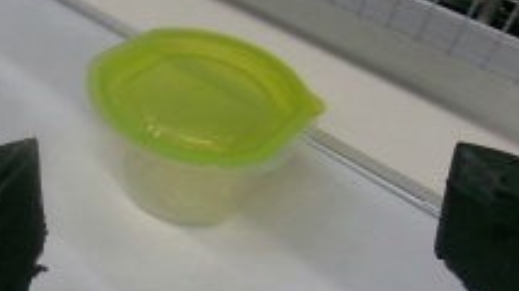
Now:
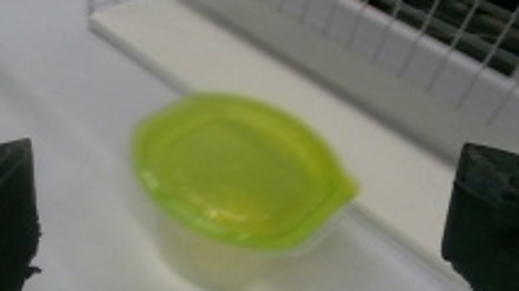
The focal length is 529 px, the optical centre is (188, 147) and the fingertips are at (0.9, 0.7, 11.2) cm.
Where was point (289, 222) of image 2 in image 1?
[256, 140]
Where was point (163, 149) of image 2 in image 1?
[122, 83]
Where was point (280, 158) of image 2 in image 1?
[242, 85]
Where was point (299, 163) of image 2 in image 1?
[262, 88]
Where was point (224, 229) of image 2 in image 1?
[190, 152]
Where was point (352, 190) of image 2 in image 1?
[317, 108]
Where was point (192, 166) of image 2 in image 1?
[154, 97]
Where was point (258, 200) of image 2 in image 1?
[222, 122]
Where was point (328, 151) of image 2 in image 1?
[291, 76]
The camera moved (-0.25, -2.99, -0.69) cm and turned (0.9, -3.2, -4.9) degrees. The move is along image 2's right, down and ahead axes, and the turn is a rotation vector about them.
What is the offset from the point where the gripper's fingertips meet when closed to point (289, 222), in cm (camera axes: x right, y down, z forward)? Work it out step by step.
Match in image 1: (256, 140)
Lens distortion: small
Corrected for the turn = (256, 140) rotated by (-0.9, 3.2, 4.9) degrees = (286, 155)
Parallax in y = 155 − 222 = -67 px
Pixels from centre = 155 − 147 = 8 px
Depth = (focal length × move down − pixels from centre × move ahead) / parallax = (529 × (-2.99) − 8 × (-0.69)) / (-67) = (-1581.71 − (-5.52)) / (-67) = -1576.19 / (-67) = 23.5 cm
Right of the camera = (x − centre x) × depth / focal length = (289 − 188) × 23.5 / 529 = 4.5 cm
Down from the camera = (y − centre y) × depth / focal length = (222 − 147) × 23.5 / 529 = 3.3 cm
Offset = (right, down, depth) − fingertips = (4.5, 3.3, 23.5) − (0.9, 0.7, 11.2) = (3.6, 2.6, 12.3) cm
Between the fingers? no
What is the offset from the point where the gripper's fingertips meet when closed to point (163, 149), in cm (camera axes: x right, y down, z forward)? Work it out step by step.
Match in image 1: (122, 83)
Lens distortion: small
Corrected for the turn = (122, 83) rotated by (-0.9, 3.2, 4.9) degrees = (157, 88)
Parallax in y = 88 − 149 = -61 px
Pixels from centre = 88 − 147 = -59 px
Depth = (focal length × move down − pixels from centre × move ahead) / parallax = (529 × (-2.99) − (-59) × (-0.69)) / (-61) = (-1581.71 − 40.71) / (-61) = -1622.42 / (-61) = 26.6 cm
Right of the camera = (x − centre x) × depth / focal length = (163 − 188) × 26.6 / 529 = -1.3 cm
Down from the camera = (y − centre y) × depth / focal length = (149 − 147) × 26.6 / 529 = 0.1 cm
Offset = (right, down, depth) − fingertips = (-1.3, 0.1, 26.6) − (0.9, 0.7, 11.2) = (-2.2, -0.6, 15.4) cm
Between the fingers? no
